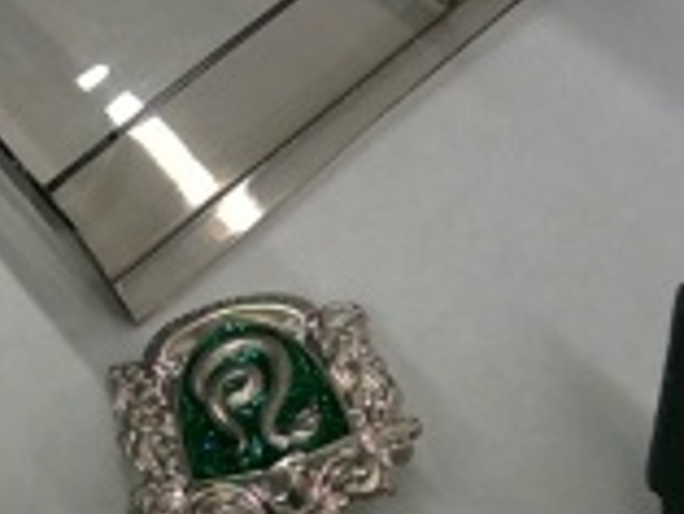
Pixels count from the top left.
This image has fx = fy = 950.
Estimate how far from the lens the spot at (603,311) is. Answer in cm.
12.4 centimeters from the camera.
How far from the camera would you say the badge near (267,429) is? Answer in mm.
Estimated at 106 millimeters.
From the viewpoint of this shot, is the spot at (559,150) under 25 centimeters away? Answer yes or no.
yes
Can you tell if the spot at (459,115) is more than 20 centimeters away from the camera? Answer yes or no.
no
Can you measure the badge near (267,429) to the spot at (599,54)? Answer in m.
Estimated: 0.074 meters.
